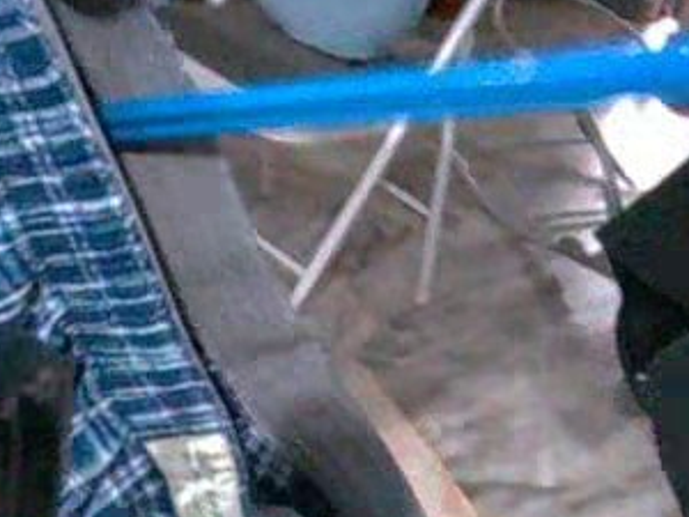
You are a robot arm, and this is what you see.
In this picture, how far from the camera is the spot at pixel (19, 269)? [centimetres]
Maybe 17.4 centimetres.
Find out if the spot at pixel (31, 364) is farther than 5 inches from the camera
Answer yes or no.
no
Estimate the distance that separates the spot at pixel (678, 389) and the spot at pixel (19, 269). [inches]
Roughly 4.9 inches.
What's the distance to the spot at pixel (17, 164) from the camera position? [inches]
6.6 inches, roughly.
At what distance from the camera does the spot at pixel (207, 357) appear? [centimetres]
I'd estimate 16.9 centimetres.
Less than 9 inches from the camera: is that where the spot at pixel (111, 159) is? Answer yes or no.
yes
